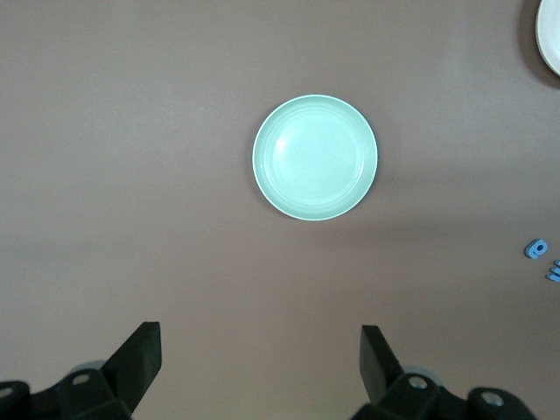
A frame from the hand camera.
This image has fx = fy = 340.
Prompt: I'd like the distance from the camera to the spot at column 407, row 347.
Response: 0.629 meters

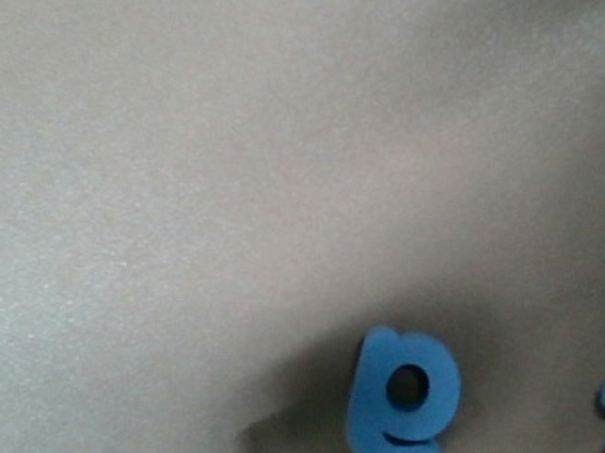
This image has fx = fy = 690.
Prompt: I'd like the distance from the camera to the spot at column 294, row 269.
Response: 0.160 meters

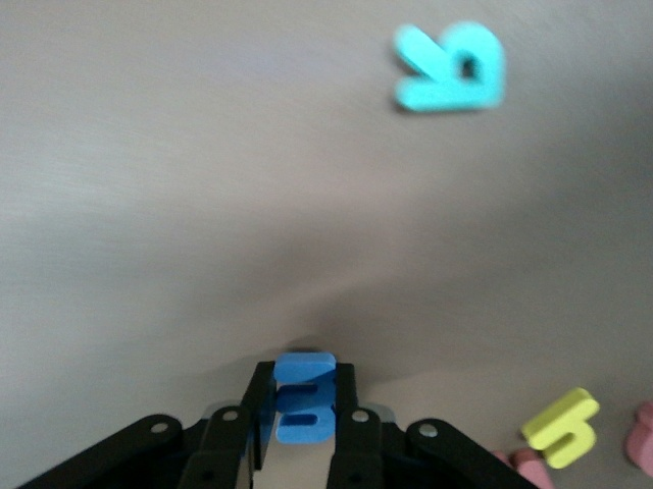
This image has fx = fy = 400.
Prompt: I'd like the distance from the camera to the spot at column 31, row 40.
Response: 0.137 meters

